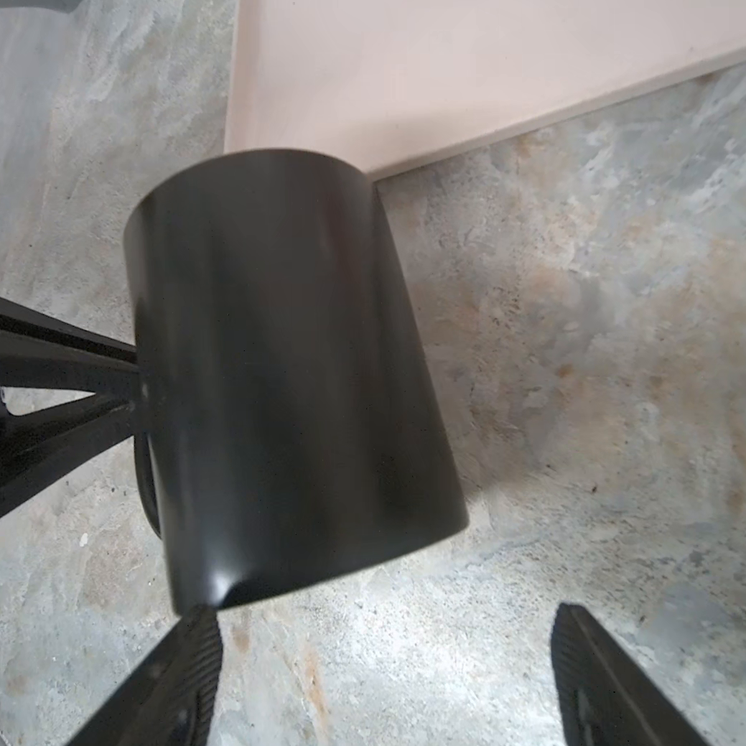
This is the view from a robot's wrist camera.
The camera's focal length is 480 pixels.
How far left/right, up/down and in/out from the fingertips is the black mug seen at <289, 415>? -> 2.5 centimeters to the left / 2.1 centimeters up / 3.8 centimeters forward
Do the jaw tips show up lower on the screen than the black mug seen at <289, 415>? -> yes
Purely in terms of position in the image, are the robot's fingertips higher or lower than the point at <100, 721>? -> higher
